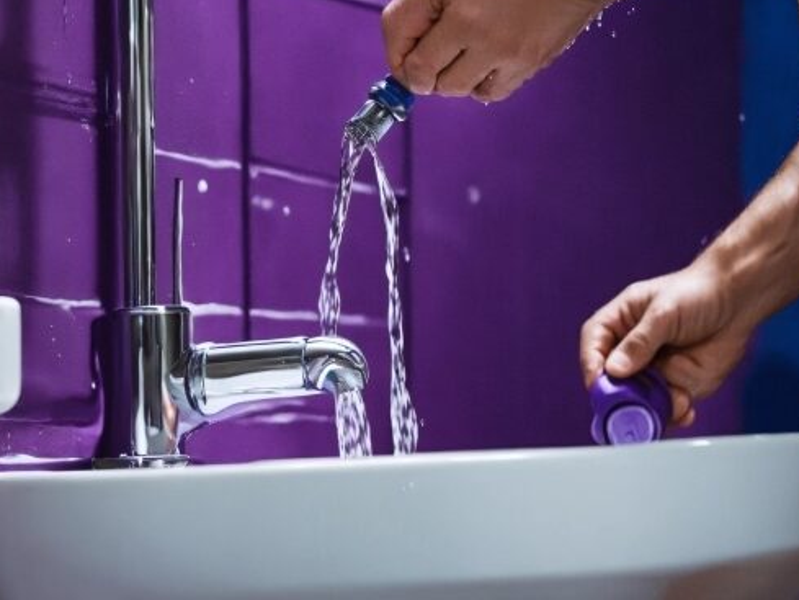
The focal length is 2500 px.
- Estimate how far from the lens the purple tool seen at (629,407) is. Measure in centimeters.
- approximately 150.1 cm
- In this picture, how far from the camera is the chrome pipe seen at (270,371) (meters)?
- approximately 1.457 m
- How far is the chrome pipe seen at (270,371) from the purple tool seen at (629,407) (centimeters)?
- approximately 21.9 cm
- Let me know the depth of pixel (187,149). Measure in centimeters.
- approximately 159.3 cm
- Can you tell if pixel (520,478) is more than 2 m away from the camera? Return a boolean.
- false
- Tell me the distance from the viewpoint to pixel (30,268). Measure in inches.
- approximately 58.2 in
